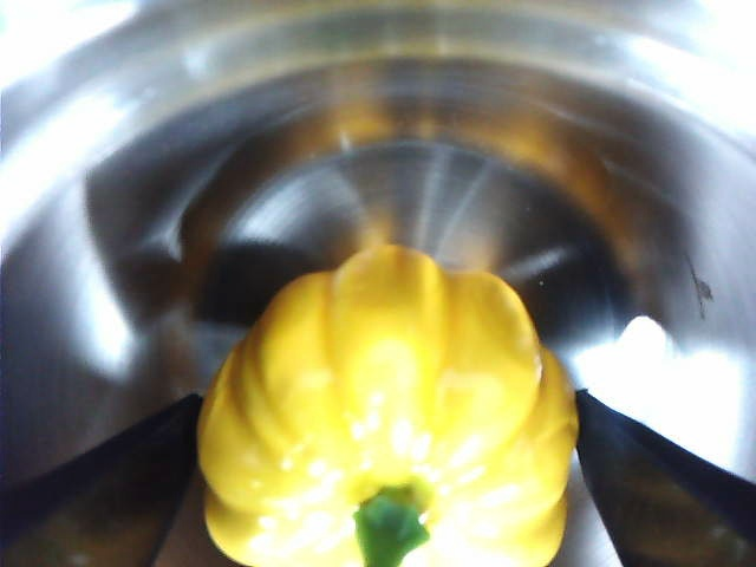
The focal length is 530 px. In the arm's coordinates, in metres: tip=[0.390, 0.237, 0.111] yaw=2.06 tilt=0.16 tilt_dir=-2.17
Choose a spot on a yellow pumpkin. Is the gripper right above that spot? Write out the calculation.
Yellow pumpkin: pixel (390, 356)
Going straight down, the gripper lands at: (391, 409)
Offset right in the picture ≈ 0.001 m
Offset up in the picture ≈ 0.025 m
Picture right, in the arm's axes = (cos(yaw), sin(yaw)) = (cos(2.06), sin(2.06)) = (-0.470, 0.883)
Picture up, in the arm's axes = (-sin(yaw), cos(yaw)) = (-0.883, -0.470)
Move = offset right * picture right + offset up * picture up = 0.001 * (-0.470, 0.883) + 0.025 * (-0.883, -0.470) = (-0.023, -0.011) m
Goal = tip + move = (0.390, 0.237) + (-0.023, -0.011) = (0.367, 0.226) m
Length of the move = sqrt((-0.023)^2 + (-0.011)^2) = 0.025 m
Lined up (within 0.02 m)? 0.025 >= 0.02, so no
